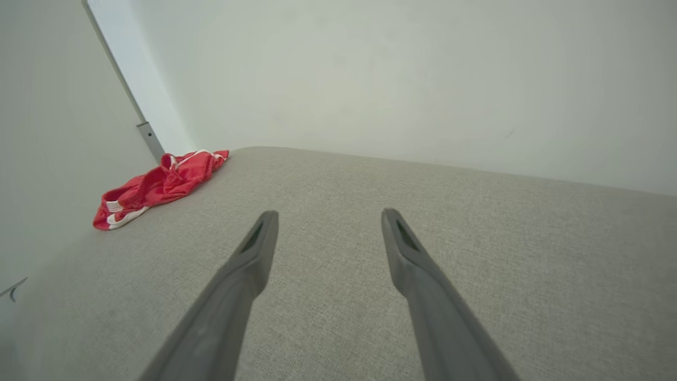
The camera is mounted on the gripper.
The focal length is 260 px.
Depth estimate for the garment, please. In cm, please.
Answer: about 42 cm
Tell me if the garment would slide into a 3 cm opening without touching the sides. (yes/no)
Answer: no
